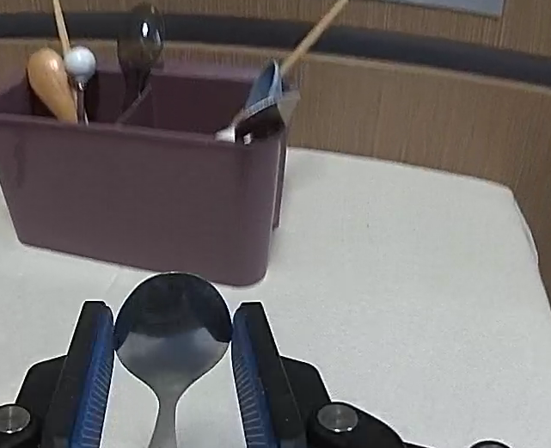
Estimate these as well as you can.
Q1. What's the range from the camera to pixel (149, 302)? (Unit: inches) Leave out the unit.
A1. 5.0

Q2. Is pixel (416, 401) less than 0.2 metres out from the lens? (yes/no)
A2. no

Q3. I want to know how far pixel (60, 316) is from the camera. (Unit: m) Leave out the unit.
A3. 0.291

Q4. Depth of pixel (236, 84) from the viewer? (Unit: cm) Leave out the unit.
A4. 31.8

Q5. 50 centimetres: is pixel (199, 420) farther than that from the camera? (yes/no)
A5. no

